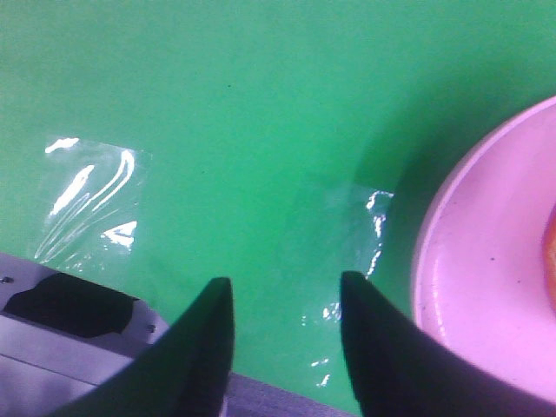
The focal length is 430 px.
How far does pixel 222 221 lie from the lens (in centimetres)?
25.3

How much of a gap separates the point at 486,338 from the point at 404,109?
0.472 feet

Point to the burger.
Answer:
(551, 261)

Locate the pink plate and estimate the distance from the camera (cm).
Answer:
[473,287], 25.6 cm

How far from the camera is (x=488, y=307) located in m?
0.258

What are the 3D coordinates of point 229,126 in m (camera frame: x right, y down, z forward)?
(-0.027, -0.037, 0.244)

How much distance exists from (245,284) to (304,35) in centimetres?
14.6

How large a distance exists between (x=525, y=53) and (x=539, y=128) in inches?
1.67

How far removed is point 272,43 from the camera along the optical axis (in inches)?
9.36

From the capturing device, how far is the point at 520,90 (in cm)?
24.5

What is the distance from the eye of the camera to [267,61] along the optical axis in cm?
23.9

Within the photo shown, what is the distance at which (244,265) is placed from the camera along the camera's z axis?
257 millimetres

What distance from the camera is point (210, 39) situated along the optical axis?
0.777 ft

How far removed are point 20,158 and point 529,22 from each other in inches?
11.48

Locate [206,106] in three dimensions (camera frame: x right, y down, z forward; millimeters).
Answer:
(-40, -48, 243)

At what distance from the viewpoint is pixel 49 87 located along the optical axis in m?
0.239

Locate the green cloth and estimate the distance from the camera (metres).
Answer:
[218, 104], 0.242 metres
